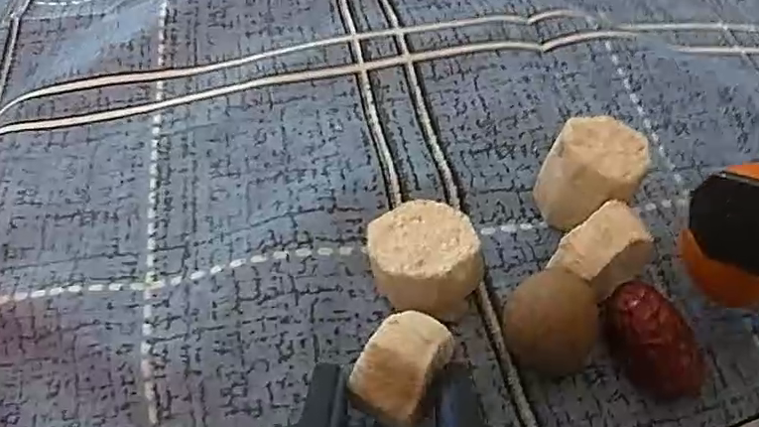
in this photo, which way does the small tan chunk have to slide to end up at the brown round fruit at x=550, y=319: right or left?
right

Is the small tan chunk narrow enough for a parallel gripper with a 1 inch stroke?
yes

